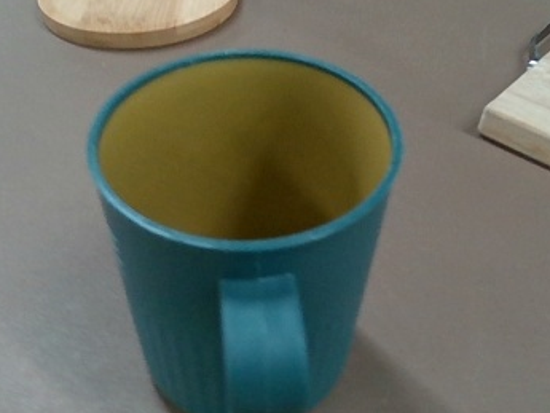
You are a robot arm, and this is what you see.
What's the 3D distance the cup at (244, 257) to the spot at (149, 198) in mm? Number only.
68
Between the spot at (377, 370) and the spot at (118, 300), how far is it in mm? Number only.
104
I want to know how far the spot at (377, 370) is from the camera. Report lengths in mm. Number only.
224
